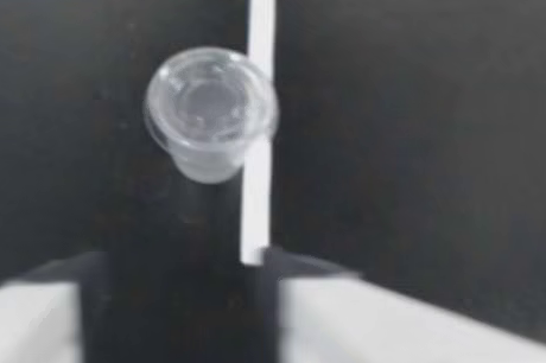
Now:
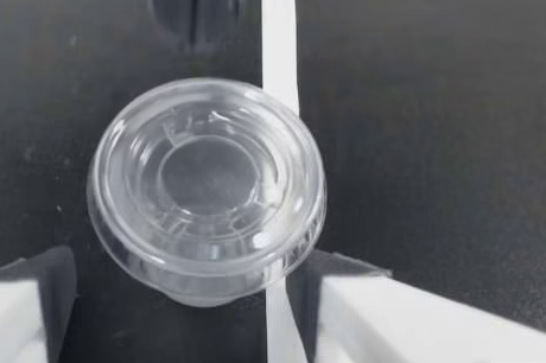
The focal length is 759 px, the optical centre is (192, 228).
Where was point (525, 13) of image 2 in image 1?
[420, 16]
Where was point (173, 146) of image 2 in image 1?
[192, 84]
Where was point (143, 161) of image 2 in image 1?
[176, 91]
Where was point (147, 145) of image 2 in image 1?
[179, 83]
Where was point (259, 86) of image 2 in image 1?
[247, 56]
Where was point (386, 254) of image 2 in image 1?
[316, 156]
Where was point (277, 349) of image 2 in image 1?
[248, 205]
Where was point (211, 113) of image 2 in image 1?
[214, 67]
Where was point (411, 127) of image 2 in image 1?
[339, 84]
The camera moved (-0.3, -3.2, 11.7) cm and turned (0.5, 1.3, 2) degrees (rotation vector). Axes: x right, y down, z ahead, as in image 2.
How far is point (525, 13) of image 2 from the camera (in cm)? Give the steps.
Same point in image 1: (420, 16)
Lens distortion: small
With the camera's turn undone = (420, 16) rotated by (-0.5, -1.3, -2) degrees = (393, 17)
Shift in x = 393 - 525 = -132 px
Pixels from centre = 393 - 192 = 201 px
Depth = (focal length × move right - pixels from centre × move ahead) / shift = (759 × (-0.3) - 201 × 11.7) / (-132) = (-227.7 - 2351.7) / (-132) = -2579.4 / (-132) = 19.5 cm
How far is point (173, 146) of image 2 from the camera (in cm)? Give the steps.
Same point in image 1: (192, 84)
Lens distortion: small
With the camera's turn undone = (192, 84) rotated by (-0.5, -1.3, -2) degrees = (170, 91)
Shift in y = 91 - 146 = -55 px
Pixels from centre = 91 - 228 = -137 px
Depth = (focal length × move down - pixels from centre × move ahead) / shift = (759 × (-3.2) - (-137) × 11.7) / (-55) = (-2428.8 - (-1602.9)) / (-55) = -825.9 / (-55) = 15.0 cm
